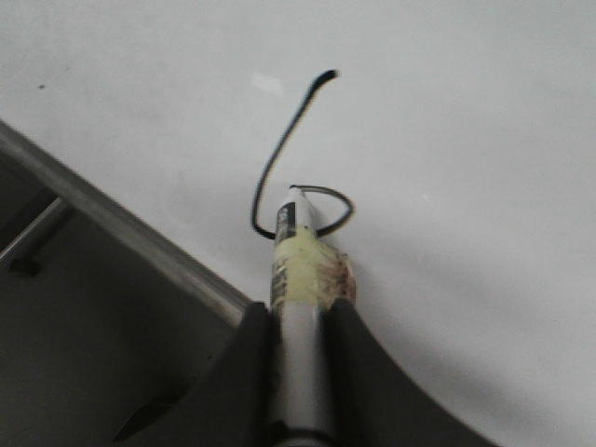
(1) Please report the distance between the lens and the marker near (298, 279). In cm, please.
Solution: 11.8
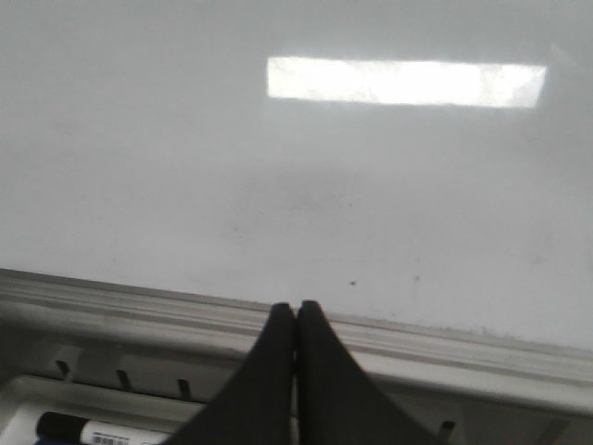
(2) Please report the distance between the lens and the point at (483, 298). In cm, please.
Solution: 19.3
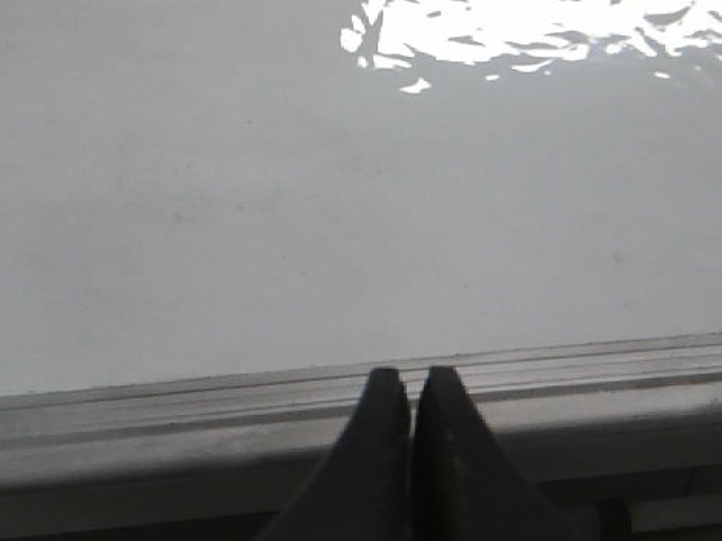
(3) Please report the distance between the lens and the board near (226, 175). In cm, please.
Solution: 17.8
